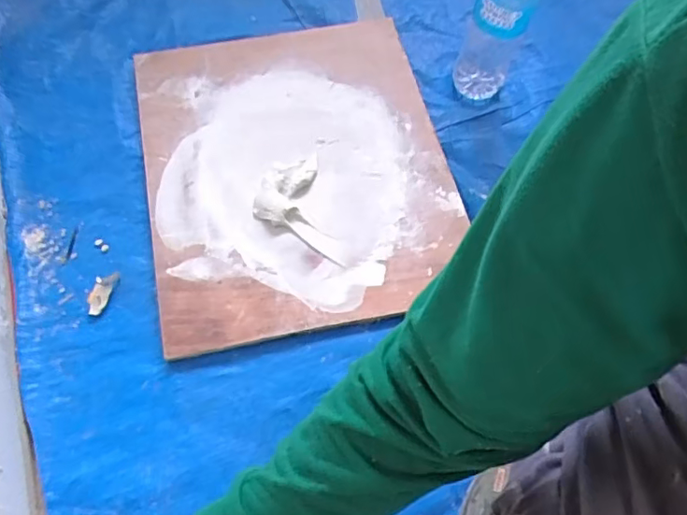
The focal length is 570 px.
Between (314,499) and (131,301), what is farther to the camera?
(131,301)

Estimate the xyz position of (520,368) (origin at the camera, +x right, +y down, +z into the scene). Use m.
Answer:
(0.089, 0.056, 0.293)

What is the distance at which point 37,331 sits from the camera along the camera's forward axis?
69.8cm

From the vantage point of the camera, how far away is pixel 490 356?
30.3 centimetres

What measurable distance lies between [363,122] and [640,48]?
0.687 m

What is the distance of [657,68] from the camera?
0.181m

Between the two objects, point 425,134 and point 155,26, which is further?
point 155,26

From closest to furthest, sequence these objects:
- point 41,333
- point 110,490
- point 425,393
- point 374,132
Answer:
point 425,393 → point 110,490 → point 41,333 → point 374,132

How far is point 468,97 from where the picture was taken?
0.905 metres

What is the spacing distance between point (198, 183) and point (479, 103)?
45.2 cm

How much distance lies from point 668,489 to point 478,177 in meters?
0.575

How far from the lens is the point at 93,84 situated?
881 mm

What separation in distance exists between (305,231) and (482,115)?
347 mm

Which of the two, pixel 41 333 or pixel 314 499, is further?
pixel 41 333

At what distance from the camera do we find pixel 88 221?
784 millimetres

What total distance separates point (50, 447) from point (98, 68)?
0.604m

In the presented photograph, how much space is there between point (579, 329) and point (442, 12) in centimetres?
86.5

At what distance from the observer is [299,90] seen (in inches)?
34.65

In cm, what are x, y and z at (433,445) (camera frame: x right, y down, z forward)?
(5.7, 12.0, 36.9)

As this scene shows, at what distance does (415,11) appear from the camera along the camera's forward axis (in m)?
0.993

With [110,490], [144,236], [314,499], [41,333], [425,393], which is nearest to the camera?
[425,393]

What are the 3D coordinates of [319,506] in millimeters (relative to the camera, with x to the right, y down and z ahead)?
(-18, 185, 424)

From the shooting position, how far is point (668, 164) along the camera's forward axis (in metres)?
0.183
